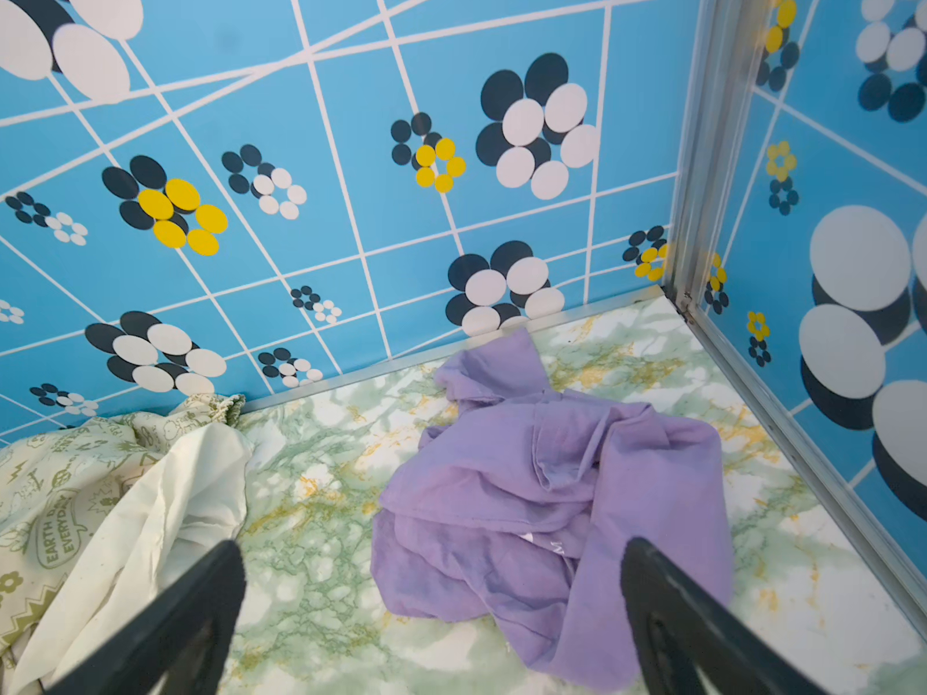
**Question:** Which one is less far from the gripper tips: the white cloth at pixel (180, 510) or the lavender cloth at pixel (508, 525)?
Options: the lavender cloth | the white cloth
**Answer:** the lavender cloth

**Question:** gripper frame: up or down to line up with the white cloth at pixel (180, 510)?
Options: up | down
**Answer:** down

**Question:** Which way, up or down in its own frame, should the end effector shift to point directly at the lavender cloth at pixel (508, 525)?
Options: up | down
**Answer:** down

